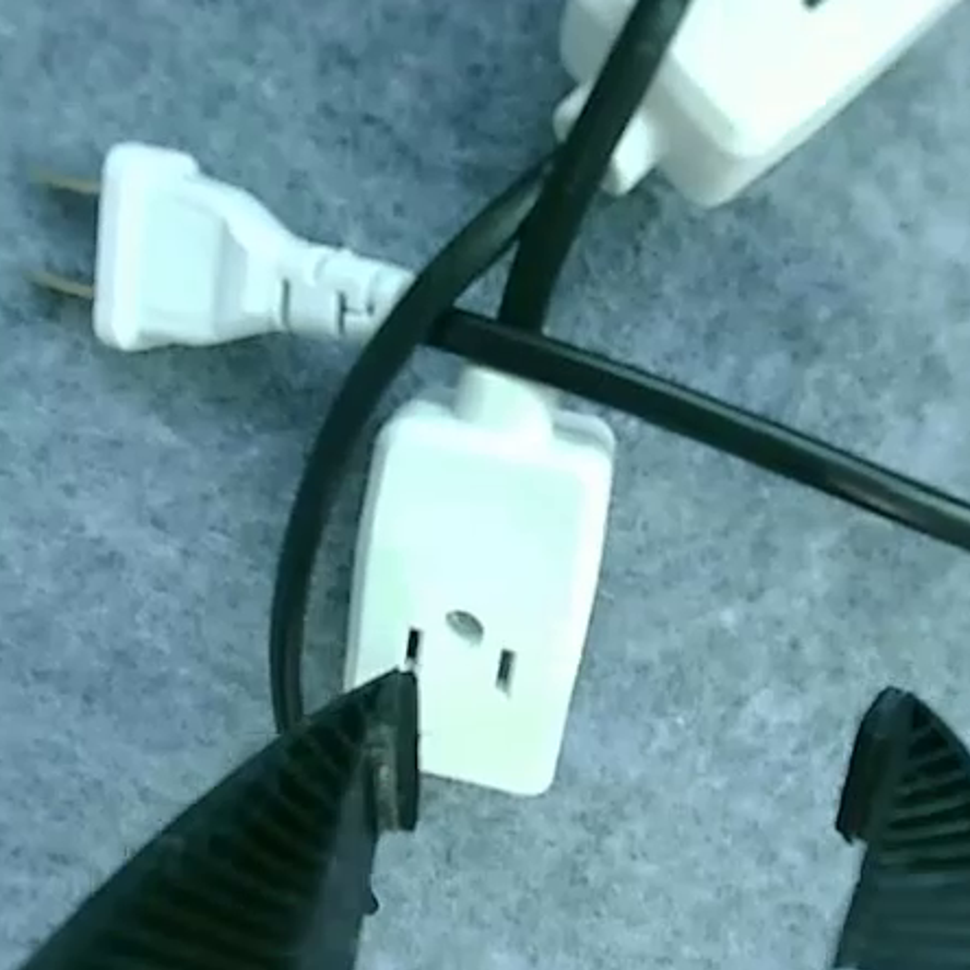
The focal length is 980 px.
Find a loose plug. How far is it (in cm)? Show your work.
Pixel: (195, 250)
Endpoints: (161, 346), (243, 191)
Apparent span = √((243 - 161)² + (346 - 191)²) = 175 px
Actual span ≈ 2.2 cm
Distance = focal length × actual span / apparent span = 980 × 2.2 / 175 = 12.3 cm
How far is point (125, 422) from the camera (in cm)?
13.8
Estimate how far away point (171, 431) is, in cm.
13.8
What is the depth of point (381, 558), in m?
0.127
